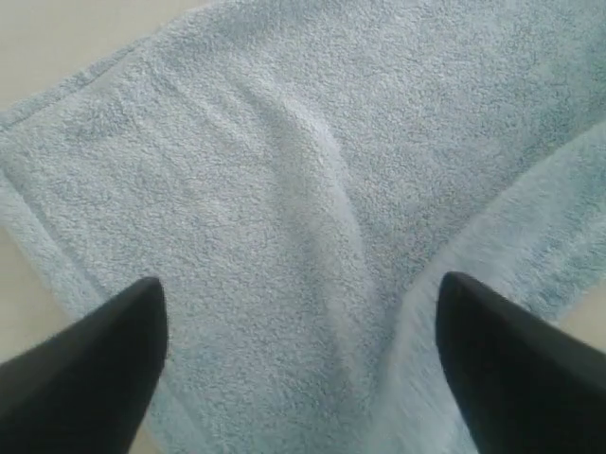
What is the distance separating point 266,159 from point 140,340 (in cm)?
19.3

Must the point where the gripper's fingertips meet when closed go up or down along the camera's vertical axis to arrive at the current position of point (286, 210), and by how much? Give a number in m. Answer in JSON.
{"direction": "up", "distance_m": 0.029}

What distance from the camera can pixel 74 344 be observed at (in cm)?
8.0

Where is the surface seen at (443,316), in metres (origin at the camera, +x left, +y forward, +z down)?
(-0.036, 0.119, 0.028)

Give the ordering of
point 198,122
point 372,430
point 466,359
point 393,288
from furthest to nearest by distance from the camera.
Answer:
point 198,122, point 393,288, point 372,430, point 466,359

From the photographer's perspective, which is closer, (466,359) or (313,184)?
(466,359)

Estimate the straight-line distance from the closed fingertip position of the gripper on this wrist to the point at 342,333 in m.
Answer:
0.125

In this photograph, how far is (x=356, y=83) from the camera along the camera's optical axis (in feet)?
1.010

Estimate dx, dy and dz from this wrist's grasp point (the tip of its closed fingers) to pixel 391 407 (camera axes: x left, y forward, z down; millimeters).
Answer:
(-41, 103, 64)

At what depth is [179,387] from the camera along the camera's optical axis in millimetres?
230

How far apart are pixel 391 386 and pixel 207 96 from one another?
207 mm

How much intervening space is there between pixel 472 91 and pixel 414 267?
12.7 centimetres

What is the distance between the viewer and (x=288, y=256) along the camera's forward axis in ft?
0.848

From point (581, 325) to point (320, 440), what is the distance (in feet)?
0.475

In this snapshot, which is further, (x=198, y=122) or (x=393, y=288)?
(x=198, y=122)

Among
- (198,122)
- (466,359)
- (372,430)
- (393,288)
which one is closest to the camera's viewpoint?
(466,359)

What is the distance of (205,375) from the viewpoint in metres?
0.233

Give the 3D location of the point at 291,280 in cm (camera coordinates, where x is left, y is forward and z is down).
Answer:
(0.6, 25.2, 4.1)

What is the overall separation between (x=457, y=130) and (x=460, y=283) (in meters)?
0.200

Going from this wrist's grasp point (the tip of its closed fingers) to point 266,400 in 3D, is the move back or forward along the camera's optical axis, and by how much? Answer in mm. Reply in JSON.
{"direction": "forward", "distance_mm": 108}

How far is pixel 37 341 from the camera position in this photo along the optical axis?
0.247 metres

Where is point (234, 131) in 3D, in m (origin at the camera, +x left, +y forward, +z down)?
(0.042, 0.293, -0.046)

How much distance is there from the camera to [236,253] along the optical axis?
0.260 m

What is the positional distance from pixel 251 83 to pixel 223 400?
192 mm

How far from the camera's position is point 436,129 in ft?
0.956

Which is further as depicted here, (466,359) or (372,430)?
(372,430)

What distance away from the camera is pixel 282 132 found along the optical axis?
0.291 m
